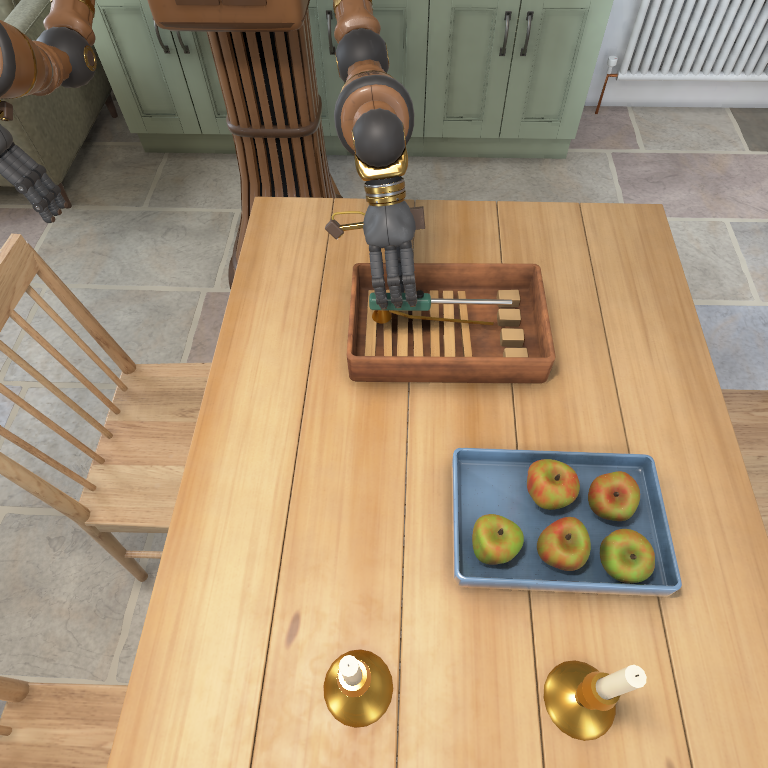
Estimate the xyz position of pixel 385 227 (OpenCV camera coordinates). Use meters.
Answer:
(0.002, -0.225, 0.846)

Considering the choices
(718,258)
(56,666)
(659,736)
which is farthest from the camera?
(718,258)

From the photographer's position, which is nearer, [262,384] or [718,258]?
[262,384]

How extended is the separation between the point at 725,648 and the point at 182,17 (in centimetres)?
150.0

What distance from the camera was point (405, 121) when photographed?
88.7cm

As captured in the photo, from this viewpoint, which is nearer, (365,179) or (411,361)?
(365,179)

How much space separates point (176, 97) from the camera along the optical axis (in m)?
2.344

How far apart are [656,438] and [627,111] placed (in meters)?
2.351

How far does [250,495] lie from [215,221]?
1.749 m

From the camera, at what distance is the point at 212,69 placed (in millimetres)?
2252

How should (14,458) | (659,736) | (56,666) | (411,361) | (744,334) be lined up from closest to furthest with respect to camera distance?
(659,736)
(411,361)
(56,666)
(14,458)
(744,334)

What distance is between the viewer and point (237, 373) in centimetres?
102.9

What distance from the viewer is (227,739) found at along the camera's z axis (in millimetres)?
726

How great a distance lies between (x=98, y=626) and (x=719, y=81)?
10.488 feet

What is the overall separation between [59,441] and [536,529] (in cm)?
156.4

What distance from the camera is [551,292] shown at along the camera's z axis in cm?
112.0

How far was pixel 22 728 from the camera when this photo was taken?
1.003 m

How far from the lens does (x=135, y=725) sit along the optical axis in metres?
0.736

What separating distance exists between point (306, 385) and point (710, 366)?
2.296 feet

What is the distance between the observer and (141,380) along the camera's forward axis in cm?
139.6

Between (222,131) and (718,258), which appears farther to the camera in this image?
(222,131)

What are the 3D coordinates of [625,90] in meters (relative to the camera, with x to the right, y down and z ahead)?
(1.106, -1.344, 2.696)

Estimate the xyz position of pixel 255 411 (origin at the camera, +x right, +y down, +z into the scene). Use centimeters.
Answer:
(-21.5, 4.6, 98.6)
